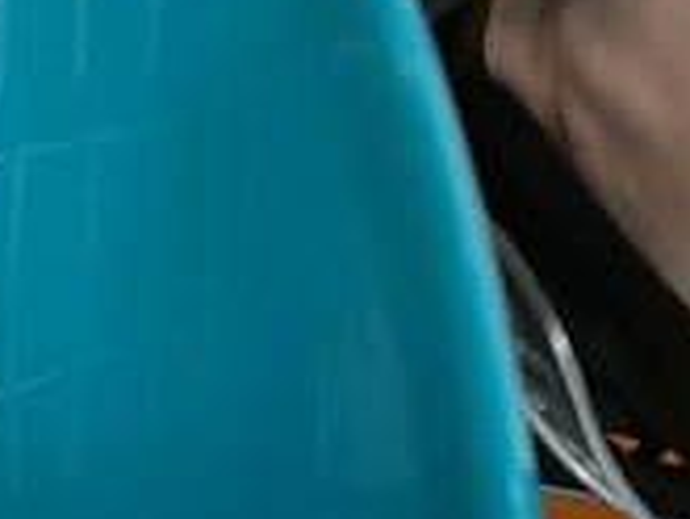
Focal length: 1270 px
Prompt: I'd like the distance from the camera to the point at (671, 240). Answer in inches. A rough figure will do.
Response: 25

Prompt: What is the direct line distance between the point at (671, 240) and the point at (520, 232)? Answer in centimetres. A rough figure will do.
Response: 7

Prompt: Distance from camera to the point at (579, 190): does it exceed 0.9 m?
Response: No.

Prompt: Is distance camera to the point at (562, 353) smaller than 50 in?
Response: Yes.

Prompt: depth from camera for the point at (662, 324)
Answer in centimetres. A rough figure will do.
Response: 53

